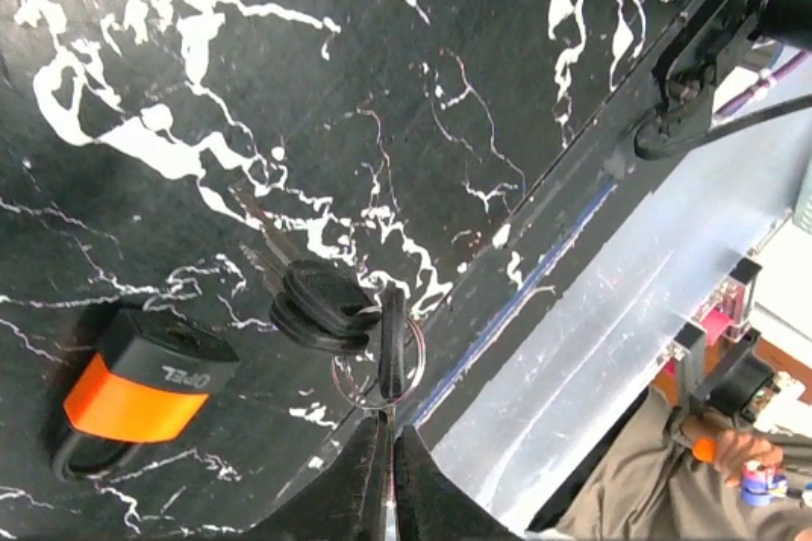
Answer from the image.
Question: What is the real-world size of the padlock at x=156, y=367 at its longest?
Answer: 7.1 centimetres.

